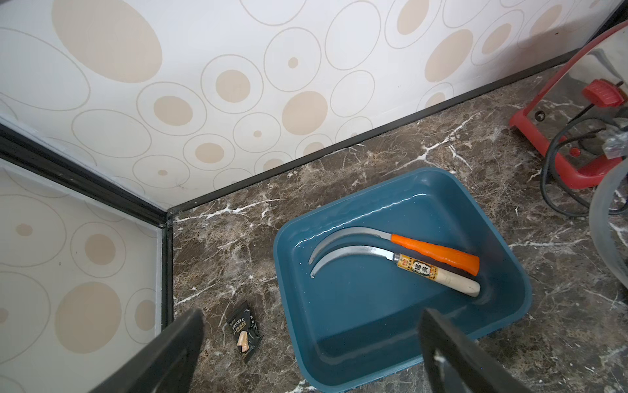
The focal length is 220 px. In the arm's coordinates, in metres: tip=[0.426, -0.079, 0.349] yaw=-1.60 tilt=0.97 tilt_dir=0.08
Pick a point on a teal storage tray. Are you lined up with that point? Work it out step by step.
Teal storage tray: pixel (356, 306)
Spot straight below the gripper: (344, 321)
Offset right in the picture ≈ 0.024 m
Offset up in the picture ≈ 0.022 m
Picture right, in the arm's axes = (cos(yaw), sin(yaw)) = (cos(-1.60), sin(-1.60)) = (-0.029, -1.000)
Picture up, in the arm's axes = (-sin(yaw), cos(yaw)) = (1.000, -0.029)
Move = offset right · picture right + offset up · picture up = 0.024 · (-0.029, -1.000) + 0.022 · (1.000, -0.029) = (0.021, -0.025) m
New position = tip + move = (0.426, -0.079) + (0.021, -0.025) = (0.447, -0.104) m
Distance to move = √(0.021² + (-0.025)²) = 0.033 m
Lined up (within 0.02 m)? 0.033 ≥ 0.02, so no
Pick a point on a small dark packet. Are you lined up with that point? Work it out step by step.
Small dark packet: pixel (244, 335)
Spot straight below the gripper: (344, 321)
Offset right in the picture ≈ -0.175 m
Offset up in the picture ≈ -0.019 m
Picture right, in the arm's axes = (cos(yaw), sin(yaw)) = (cos(-1.60), sin(-1.60)) = (-0.029, -1.000)
Picture up, in the arm's axes = (-sin(yaw), cos(yaw)) = (1.000, -0.029)
Move = offset right · picture right + offset up · picture up = -0.175 · (-0.029, -1.000) + (-0.019) · (1.000, -0.029) = (-0.014, 0.176) m
New position = tip + move = (0.426, -0.079) + (-0.014, 0.176) = (0.412, 0.097) m
Distance to move = √((-0.014)² + 0.176²) = 0.177 m
Lined up (within 0.02 m)? 0.177 ≥ 0.02, so no
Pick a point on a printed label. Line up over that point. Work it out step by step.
Printed label: pixel (438, 274)
Spot straight below the gripper: (344, 321)
Offset right in the picture ≈ 0.163 m
Offset up in the picture ≈ 0.064 m
Picture right, in the arm's axes = (cos(yaw), sin(yaw)) = (cos(-1.60), sin(-1.60)) = (-0.029, -1.000)
Picture up, in the arm's axes = (-sin(yaw), cos(yaw)) = (1.000, -0.029)
Move = offset right · picture right + offset up · picture up = 0.163 · (-0.029, -1.000) + 0.064 · (1.000, -0.029) = (0.059, -0.165) m
New position = tip + move = (0.426, -0.079) + (0.059, -0.165) = (0.485, -0.244) m
Distance to move = √(0.059² + (-0.165)²) = 0.175 m
Lined up before moving (within 0.02 m)? 0.175 ≥ 0.02, so no
